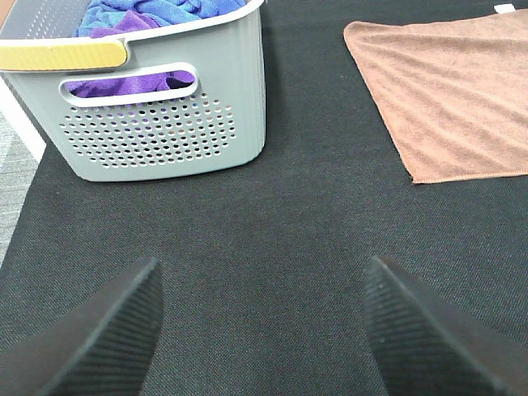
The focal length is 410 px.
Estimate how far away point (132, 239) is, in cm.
42.9
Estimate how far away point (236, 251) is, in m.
0.41
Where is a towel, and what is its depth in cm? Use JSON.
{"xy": [446, 82], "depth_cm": 55.3}
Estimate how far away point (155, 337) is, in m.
0.11
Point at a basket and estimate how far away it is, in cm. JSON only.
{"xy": [202, 127], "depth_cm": 42.0}
